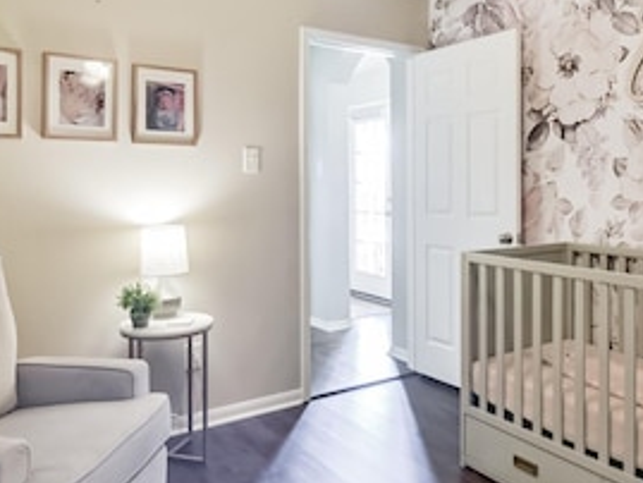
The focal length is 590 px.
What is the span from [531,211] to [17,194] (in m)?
2.41

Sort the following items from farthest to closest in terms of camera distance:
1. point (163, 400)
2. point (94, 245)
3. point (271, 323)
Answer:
point (271, 323) → point (94, 245) → point (163, 400)

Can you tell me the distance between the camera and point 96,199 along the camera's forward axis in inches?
105

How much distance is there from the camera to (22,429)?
6.37 feet

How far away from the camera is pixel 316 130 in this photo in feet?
15.6

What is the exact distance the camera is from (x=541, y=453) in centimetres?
221

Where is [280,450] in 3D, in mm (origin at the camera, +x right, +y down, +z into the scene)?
(-167, 897, 2746)

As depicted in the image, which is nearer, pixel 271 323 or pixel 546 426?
pixel 546 426

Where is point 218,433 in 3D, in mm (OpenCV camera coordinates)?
(-469, 876, 2936)

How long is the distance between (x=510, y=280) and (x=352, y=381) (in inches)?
56.7

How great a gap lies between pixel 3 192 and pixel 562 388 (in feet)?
7.53

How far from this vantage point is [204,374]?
265 cm

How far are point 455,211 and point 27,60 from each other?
7.40ft

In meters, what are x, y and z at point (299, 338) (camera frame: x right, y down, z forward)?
(-0.10, 0.49, 3.25)

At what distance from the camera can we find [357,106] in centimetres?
584

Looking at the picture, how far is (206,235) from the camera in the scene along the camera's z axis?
294 cm

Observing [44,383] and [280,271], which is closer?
[44,383]

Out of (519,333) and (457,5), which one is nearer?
(519,333)

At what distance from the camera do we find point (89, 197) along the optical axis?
2649 mm

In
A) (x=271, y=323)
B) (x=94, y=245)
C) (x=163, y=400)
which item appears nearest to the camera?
(x=163, y=400)

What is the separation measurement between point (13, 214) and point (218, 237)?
0.89 metres

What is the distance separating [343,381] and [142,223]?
1.55 m

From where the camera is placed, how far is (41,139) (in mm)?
2525
